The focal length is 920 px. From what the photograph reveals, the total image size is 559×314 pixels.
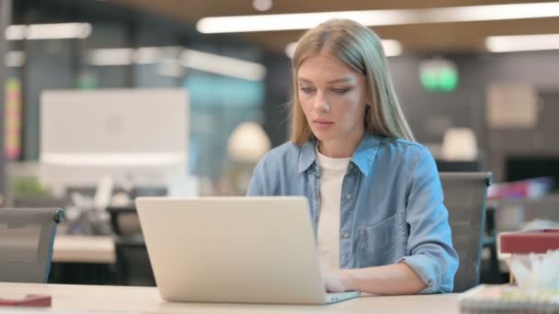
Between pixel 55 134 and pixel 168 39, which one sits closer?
pixel 55 134

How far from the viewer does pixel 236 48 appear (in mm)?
14133

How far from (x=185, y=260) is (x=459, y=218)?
3.83ft

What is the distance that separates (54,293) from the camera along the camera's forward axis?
2.08 meters

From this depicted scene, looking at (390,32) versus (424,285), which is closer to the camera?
(424,285)

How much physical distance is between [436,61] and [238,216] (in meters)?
12.5

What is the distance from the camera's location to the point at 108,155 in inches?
207

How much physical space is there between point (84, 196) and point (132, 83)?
19.8 feet

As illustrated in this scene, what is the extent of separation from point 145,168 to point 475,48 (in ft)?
29.6

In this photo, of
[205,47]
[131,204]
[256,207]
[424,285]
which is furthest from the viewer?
[205,47]

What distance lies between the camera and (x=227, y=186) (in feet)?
31.1

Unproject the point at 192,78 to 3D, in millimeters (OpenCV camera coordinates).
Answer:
(-1238, -1120, 13156)

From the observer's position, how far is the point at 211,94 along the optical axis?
13953 millimetres

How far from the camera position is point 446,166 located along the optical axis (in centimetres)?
493

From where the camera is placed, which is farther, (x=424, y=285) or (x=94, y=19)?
(x=94, y=19)

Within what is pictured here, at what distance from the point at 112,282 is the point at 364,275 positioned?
2.90 metres

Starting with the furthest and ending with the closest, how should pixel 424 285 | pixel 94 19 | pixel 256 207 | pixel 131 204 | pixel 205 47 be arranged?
1. pixel 205 47
2. pixel 94 19
3. pixel 131 204
4. pixel 424 285
5. pixel 256 207

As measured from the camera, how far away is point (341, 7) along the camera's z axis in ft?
31.6

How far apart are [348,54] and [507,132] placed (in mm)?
11701

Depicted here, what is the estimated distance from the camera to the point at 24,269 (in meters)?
2.41

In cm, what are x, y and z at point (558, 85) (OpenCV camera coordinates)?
(400, -102, 1323)

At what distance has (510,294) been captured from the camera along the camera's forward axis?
4.94 feet

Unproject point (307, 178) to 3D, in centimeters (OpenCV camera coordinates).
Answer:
(7, 6, 237)
